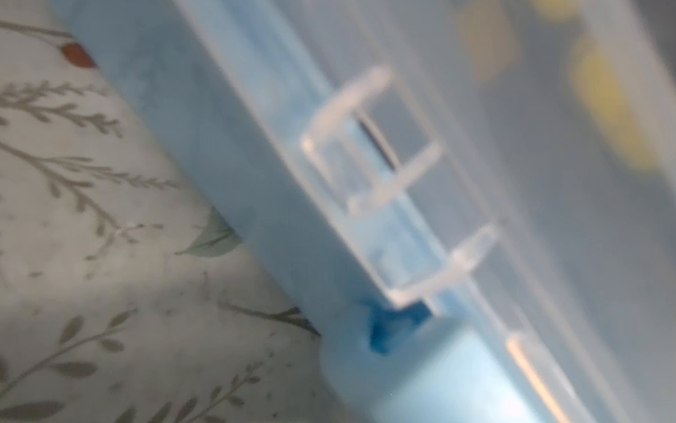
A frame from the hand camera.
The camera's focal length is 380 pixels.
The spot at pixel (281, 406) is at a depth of 10.4 cm.
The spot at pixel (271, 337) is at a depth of 10.8 cm.
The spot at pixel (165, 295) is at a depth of 10.3 cm.
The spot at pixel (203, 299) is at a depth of 10.6 cm.
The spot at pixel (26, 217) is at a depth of 9.9 cm.
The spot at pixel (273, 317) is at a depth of 11.0 cm.
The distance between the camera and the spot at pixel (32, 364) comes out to 9.2 cm.
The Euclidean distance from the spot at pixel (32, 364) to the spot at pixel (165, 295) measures 2.6 cm.
